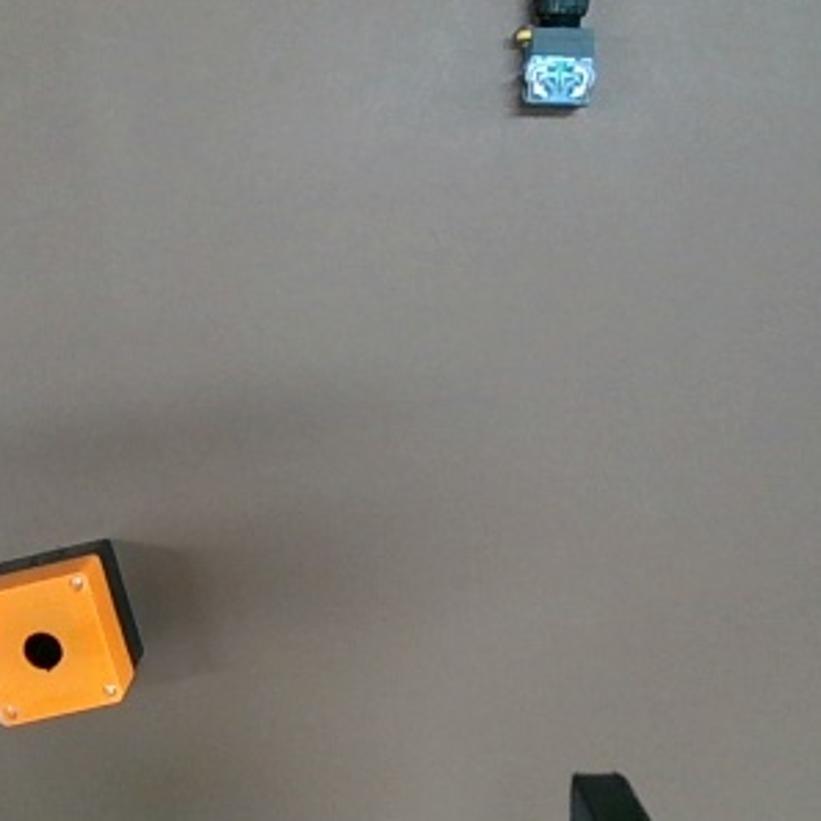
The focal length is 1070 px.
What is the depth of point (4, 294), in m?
0.612
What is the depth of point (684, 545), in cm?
62.6
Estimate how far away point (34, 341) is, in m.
0.616
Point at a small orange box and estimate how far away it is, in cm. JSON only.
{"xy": [53, 626], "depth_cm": 57.9}
